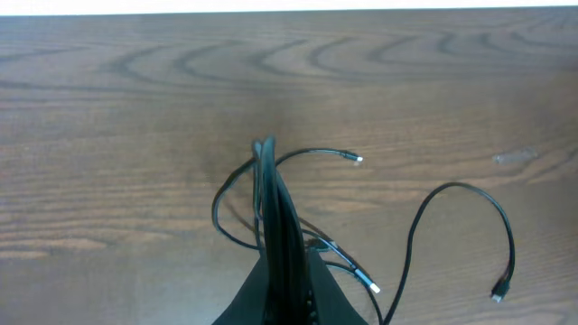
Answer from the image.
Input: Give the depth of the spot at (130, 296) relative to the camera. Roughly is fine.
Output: ~0.32 meters
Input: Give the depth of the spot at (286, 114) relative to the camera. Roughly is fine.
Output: ~0.43 meters
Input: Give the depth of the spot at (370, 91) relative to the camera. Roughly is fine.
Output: ~0.46 meters
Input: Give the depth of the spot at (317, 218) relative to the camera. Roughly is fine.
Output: ~0.38 meters
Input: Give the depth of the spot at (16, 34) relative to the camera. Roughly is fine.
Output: ~0.41 meters
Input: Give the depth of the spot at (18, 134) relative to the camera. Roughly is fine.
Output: ~0.37 meters
